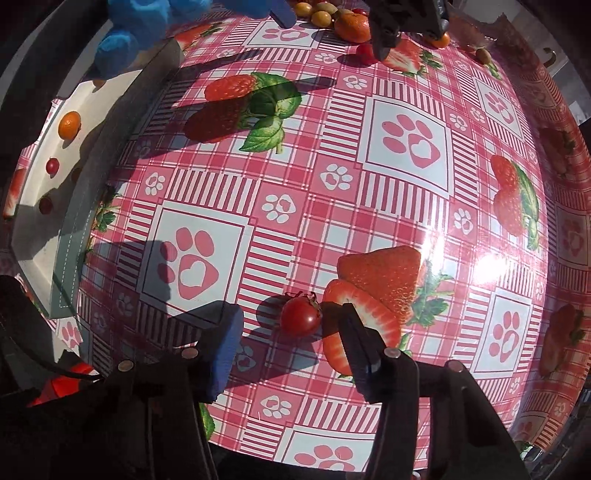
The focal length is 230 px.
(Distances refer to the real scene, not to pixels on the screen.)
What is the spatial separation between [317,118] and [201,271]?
124mm

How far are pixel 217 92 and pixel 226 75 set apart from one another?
0.02m

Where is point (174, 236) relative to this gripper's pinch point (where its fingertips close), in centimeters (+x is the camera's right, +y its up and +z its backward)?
(-7.4, 4.6, -0.2)

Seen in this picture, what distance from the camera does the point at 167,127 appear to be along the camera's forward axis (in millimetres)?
141

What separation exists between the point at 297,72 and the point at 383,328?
0.637 feet

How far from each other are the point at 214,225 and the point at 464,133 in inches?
8.19

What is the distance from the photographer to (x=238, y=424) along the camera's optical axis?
11.7 cm

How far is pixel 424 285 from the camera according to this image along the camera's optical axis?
4.71 inches

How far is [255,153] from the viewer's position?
0.13 m

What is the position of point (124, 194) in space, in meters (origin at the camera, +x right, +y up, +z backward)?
(-0.128, 0.044, -0.138)

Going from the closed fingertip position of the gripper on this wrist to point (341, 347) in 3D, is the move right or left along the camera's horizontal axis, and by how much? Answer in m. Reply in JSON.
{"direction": "right", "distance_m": 0.028}

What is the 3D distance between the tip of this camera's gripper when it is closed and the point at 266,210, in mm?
62

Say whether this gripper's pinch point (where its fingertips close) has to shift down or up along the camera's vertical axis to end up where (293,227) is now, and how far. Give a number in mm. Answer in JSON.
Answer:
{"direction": "up", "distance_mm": 50}

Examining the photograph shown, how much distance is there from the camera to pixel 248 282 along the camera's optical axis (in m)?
0.13

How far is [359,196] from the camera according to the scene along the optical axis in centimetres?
12.7

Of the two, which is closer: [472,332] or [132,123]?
[472,332]

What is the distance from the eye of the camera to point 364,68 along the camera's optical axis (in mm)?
137

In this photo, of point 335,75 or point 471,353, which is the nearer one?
point 471,353

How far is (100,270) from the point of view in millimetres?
133

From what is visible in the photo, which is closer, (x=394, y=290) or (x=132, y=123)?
(x=394, y=290)

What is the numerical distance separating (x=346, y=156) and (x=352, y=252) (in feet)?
0.20

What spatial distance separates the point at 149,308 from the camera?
0.421 feet

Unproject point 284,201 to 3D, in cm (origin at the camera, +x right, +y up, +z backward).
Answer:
(-0.3, 2.9, -12.9)

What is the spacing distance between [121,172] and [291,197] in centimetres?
14.3

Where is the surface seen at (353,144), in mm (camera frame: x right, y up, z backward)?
(41, 69, -130)
